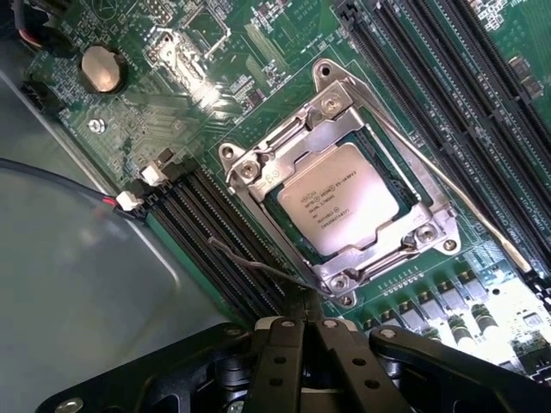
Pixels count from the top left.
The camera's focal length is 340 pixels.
Quick one: the socket located at (259, 165) or the spot at (52, 334), which is farther out from the camera?
=> socket located at (259, 165)
Quick one: depth of the board located at (216, 95) (inches)? Just the number.
=> 6.0
How far does the spot at (268, 277) lie from the point of view of this shot (inches)? Just the number.
=> 7.0
Guess how far the spot at (535, 352) is from the lens. I need it in inches. Just the number.
=> 6.4
how far apart the spot at (89, 274) and the board located at (216, 95)
I need it in inches. Just the number.
=> 3.8
